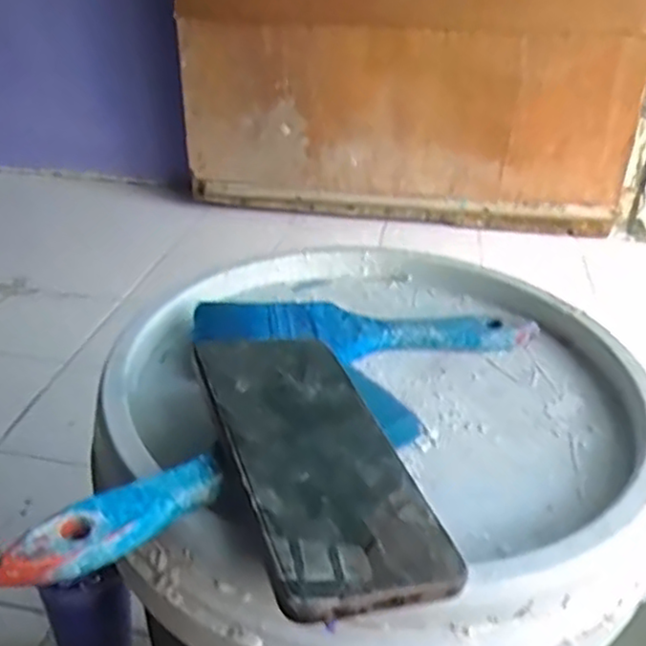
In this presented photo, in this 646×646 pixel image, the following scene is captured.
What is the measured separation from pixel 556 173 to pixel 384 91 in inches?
14.80

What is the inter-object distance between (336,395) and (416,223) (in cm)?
121.1

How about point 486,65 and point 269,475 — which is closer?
point 269,475

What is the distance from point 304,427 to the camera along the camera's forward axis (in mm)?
316

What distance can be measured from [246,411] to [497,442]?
138 millimetres

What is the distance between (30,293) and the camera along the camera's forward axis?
3.892 ft

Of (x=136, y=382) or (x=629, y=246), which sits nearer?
(x=136, y=382)

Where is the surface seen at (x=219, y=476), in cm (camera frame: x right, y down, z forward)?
(-4.3, 6.4, 29.6)

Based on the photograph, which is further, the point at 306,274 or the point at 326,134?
the point at 326,134

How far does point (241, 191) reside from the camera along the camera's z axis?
4.858ft

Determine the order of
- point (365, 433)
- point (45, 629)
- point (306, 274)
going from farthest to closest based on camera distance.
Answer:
point (45, 629) > point (306, 274) > point (365, 433)

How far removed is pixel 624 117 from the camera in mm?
1342

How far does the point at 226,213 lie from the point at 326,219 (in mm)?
233

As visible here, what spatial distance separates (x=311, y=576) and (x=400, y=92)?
4.005ft

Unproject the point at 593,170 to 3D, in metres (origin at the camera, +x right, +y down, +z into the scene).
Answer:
(0.524, -0.295, 1.401)

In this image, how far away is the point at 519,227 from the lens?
57.48 inches

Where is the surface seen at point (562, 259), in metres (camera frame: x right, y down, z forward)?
(0.459, -0.122, 1.387)

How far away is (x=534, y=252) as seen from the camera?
142.5cm

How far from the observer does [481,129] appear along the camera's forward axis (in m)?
1.389

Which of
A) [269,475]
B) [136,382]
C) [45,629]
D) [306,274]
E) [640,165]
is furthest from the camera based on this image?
[640,165]

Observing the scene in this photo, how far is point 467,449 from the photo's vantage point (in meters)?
0.366

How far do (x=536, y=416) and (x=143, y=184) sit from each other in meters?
1.411

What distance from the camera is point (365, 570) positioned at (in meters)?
0.256
